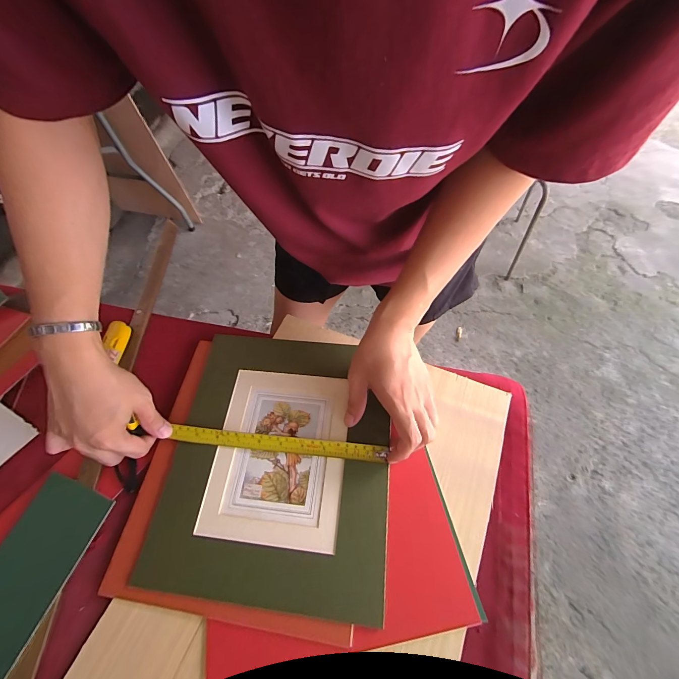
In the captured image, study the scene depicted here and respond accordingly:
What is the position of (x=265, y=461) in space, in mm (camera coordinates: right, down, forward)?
(-84, 139, 369)

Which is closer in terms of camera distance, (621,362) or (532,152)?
(532,152)

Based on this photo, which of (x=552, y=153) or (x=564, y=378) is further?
(x=564, y=378)

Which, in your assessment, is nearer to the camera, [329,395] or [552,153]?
[552,153]

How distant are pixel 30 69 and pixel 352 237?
0.925 feet

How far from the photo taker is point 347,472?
356 millimetres

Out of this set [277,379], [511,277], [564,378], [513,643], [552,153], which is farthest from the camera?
[511,277]

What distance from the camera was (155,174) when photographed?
1.49 m

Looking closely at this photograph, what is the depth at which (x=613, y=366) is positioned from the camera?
1.20 m

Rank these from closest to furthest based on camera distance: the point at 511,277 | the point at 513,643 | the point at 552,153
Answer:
the point at 552,153, the point at 513,643, the point at 511,277

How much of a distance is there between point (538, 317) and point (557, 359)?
201 mm

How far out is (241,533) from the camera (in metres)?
0.34

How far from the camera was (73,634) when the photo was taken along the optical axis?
0.30 metres

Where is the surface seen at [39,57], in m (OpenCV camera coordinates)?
(-0.218, -0.205, 0.236)

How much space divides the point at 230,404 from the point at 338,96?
33.4 cm

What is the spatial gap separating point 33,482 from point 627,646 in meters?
1.34

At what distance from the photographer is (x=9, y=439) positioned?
395 mm

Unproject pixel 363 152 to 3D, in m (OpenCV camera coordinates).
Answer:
(0.018, -0.137, 0.237)

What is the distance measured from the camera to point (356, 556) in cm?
31.6

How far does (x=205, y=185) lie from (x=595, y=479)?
2.25 meters

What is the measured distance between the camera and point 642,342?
1253 mm

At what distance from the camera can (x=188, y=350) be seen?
449 millimetres

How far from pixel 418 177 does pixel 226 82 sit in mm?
155
